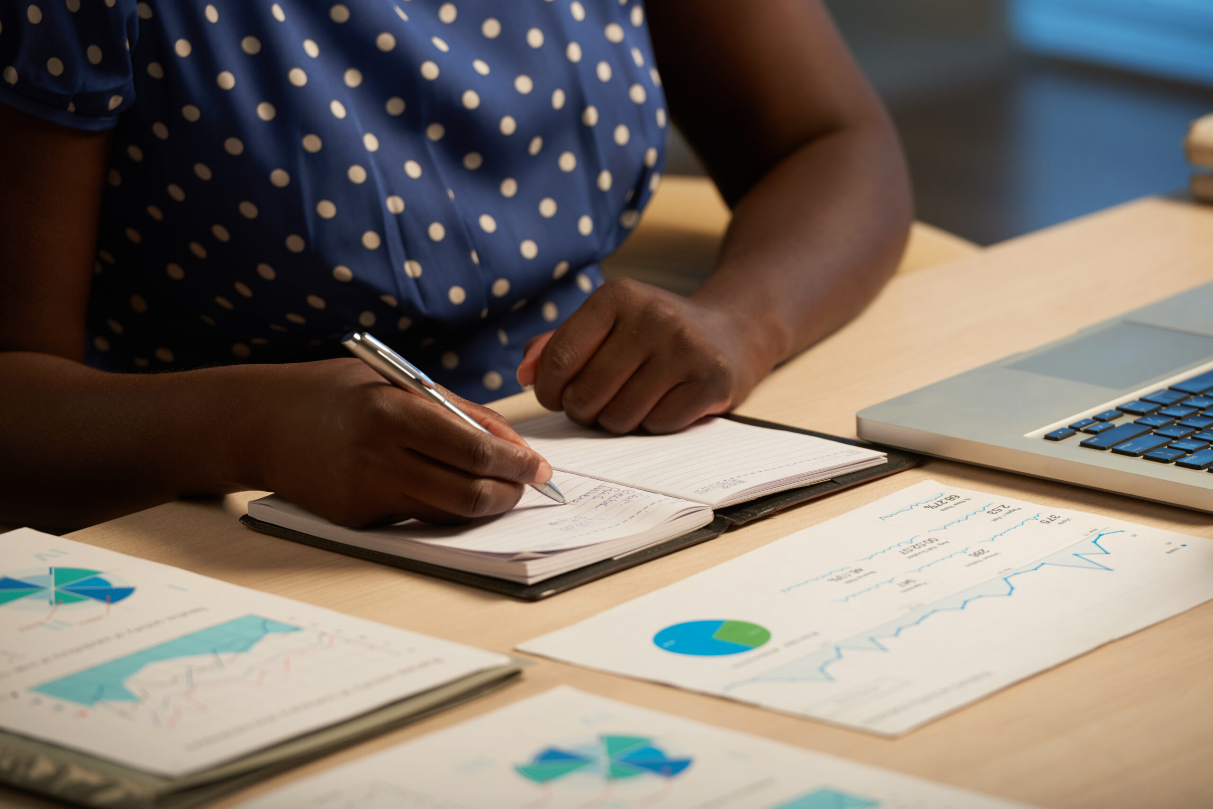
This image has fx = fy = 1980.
Give the depth of the open notebook relative to the camera.
a. 823 mm b. 1317 mm

a

The silver pen width?

9 mm.

Let me know the depth of the silver pen.
a. 1661 mm b. 807 mm

b

How much length does the black leather notebook cover have?
a. 68 mm b. 135 mm c. 271 mm d. 34 mm

c

